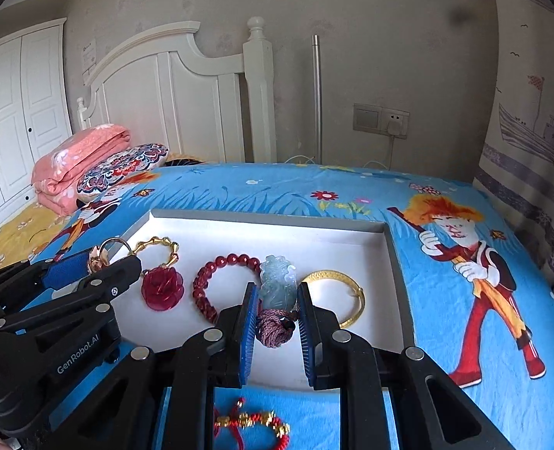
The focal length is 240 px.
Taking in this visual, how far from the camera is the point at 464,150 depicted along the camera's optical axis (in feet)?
1.842

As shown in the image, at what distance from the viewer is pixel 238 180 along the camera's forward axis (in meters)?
0.420

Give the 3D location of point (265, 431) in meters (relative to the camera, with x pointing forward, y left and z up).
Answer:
(0.109, 0.007, -0.131)

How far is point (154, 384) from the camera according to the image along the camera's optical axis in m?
0.054

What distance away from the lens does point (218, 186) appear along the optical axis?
409 millimetres

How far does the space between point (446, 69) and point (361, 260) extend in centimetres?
69.3

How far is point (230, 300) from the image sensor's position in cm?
20.2

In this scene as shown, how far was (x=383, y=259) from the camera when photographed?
22.1 cm

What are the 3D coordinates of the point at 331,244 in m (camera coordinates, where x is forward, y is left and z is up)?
(0.252, -0.059, -0.021)

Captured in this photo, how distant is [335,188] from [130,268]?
0.326 m

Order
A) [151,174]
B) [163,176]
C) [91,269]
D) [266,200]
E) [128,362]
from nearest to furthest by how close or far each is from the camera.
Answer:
[128,362]
[91,269]
[266,200]
[163,176]
[151,174]

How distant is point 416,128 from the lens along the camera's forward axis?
608 millimetres

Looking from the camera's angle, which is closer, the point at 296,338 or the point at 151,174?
the point at 296,338

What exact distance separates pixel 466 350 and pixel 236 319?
19.5 cm

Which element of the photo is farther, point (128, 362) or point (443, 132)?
point (443, 132)

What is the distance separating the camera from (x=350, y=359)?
6.2 centimetres

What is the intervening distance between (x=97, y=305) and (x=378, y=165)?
800 millimetres

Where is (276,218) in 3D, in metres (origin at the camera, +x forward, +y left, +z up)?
(0.260, 0.001, 0.007)

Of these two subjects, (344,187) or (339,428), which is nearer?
(339,428)

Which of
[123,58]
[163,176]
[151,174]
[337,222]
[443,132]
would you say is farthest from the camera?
[123,58]

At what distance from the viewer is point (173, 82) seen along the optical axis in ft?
2.628

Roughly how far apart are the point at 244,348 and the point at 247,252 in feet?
0.587

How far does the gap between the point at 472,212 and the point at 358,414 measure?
418mm
